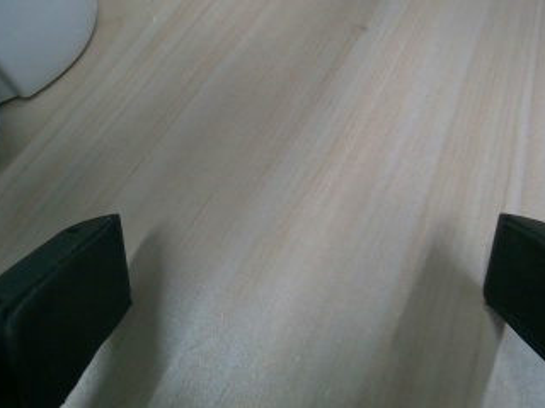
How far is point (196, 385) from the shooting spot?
87 millimetres

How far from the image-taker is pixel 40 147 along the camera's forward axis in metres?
0.117

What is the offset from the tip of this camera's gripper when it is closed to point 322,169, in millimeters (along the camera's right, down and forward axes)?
(7, -18, 1)

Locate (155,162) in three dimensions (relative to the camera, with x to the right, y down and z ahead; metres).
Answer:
(-0.036, -0.013, 0.115)

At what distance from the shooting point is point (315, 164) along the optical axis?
0.116m

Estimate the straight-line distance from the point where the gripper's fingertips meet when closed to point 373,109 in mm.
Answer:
49

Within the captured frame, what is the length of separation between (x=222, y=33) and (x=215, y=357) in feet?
0.381

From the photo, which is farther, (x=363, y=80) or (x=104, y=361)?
(x=363, y=80)

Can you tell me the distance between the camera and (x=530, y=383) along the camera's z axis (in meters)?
0.088

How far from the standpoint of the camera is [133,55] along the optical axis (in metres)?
0.136

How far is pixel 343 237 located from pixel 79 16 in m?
0.117

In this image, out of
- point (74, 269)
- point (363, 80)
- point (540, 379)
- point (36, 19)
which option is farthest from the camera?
point (363, 80)

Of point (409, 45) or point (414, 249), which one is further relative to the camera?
point (409, 45)

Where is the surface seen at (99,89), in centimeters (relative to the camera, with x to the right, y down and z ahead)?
(-6.0, -4.0, 12.8)

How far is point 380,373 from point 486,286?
3.5 cm

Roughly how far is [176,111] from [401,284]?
0.089m

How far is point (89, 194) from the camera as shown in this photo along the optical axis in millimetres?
110

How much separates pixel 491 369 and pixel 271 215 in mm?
68

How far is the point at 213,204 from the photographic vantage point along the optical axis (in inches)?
4.28

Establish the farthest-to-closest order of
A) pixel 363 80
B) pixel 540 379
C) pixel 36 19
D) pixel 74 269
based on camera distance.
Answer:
pixel 363 80, pixel 36 19, pixel 540 379, pixel 74 269

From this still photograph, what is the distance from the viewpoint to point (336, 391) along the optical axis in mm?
87

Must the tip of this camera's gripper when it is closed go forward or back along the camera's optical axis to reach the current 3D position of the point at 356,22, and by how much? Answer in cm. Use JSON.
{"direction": "forward", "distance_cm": 3.2}

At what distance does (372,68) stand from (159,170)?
0.275 ft

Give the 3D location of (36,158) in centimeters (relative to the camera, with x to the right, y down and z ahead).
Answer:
(-7.4, -1.4, 11.5)

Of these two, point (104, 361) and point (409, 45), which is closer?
point (104, 361)

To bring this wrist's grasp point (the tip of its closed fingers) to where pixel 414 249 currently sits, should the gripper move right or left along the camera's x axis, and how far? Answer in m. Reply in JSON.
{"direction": "right", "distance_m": 0.031}

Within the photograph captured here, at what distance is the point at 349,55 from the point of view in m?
0.137
